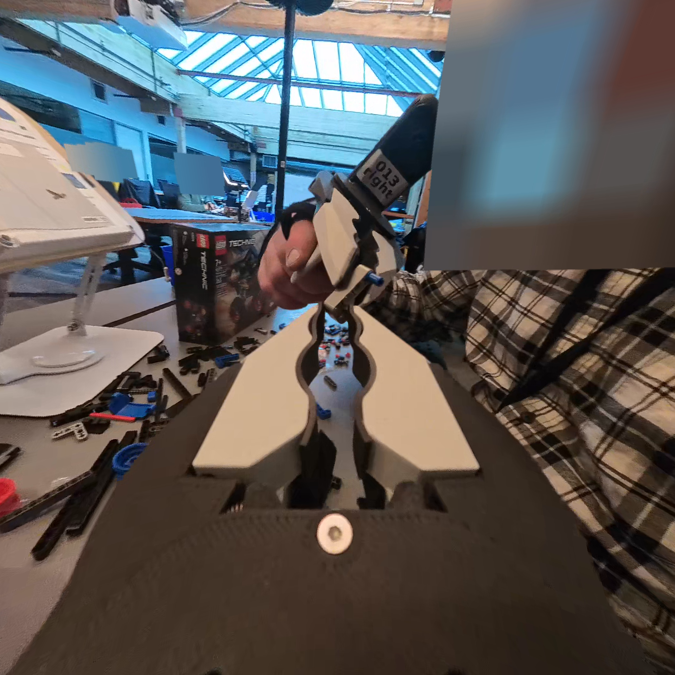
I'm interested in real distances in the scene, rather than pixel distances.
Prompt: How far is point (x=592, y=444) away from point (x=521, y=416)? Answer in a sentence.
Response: Point (x=521, y=416) lies at a distance from point (x=592, y=444) of about 2.4 inches.

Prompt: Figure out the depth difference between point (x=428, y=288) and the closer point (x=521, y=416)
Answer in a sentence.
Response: Seen from the camera, point (x=428, y=288) lies further off than point (x=521, y=416) by about 8.0 inches.

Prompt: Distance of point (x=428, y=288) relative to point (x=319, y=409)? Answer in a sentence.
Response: The distance of point (x=319, y=409) from point (x=428, y=288) is about 10.9 inches.

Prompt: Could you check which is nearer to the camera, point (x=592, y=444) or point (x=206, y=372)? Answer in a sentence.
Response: Between point (x=592, y=444) and point (x=206, y=372), the one closer to the camera is point (x=592, y=444).

